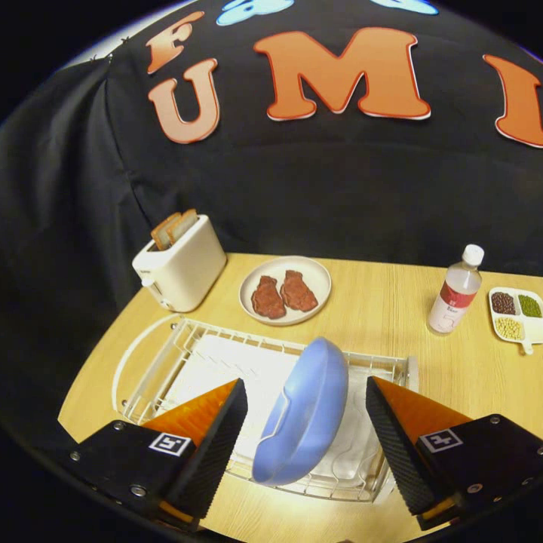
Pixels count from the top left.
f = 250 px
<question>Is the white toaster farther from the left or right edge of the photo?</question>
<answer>right</answer>
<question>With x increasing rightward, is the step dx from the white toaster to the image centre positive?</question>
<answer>yes</answer>
